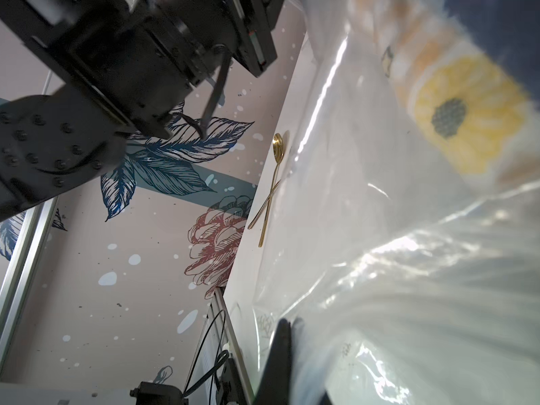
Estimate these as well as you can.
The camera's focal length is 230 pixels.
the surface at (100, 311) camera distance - 53.4 cm.
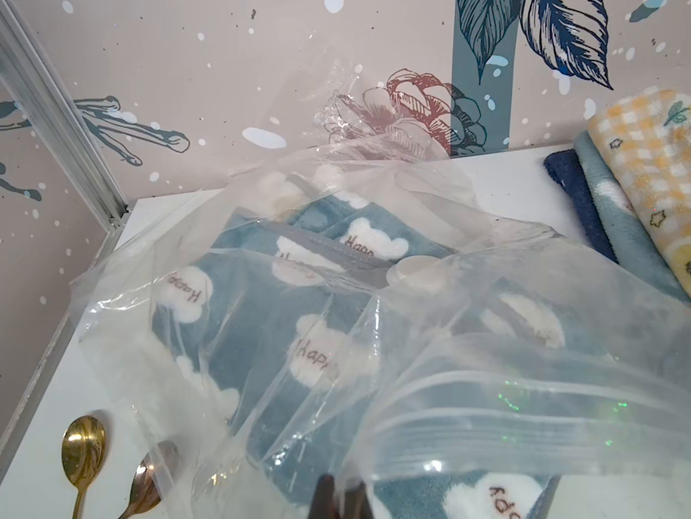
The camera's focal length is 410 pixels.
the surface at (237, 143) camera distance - 61.3 cm.
